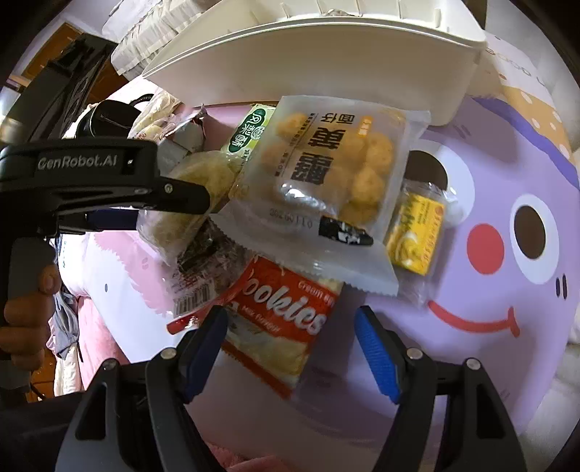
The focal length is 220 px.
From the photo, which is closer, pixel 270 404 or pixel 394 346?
pixel 394 346

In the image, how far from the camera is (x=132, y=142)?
6.3 cm

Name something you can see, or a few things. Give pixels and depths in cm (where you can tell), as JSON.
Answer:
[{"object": "printed mat", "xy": [508, 363]}, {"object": "yellow sweet", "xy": [417, 232], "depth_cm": 10.2}]

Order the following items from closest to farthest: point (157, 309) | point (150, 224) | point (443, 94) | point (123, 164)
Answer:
1. point (123, 164)
2. point (443, 94)
3. point (150, 224)
4. point (157, 309)

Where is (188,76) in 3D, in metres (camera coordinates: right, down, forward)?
(-0.096, -0.163, 0.145)

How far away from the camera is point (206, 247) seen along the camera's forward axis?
0.452 feet

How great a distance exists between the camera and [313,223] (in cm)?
10.0

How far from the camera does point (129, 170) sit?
67 millimetres

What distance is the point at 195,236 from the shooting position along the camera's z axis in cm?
13.9

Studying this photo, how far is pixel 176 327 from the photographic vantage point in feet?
0.418

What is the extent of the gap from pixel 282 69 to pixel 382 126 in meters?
0.087

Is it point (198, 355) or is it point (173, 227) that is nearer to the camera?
point (198, 355)

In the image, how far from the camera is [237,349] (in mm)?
110

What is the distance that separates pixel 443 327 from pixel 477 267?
44 mm

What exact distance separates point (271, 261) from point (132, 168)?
3.15 inches

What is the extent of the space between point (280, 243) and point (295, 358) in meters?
0.058

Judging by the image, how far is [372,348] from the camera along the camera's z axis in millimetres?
87

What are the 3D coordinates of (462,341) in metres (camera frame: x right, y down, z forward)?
(0.107, 0.057, 0.099)
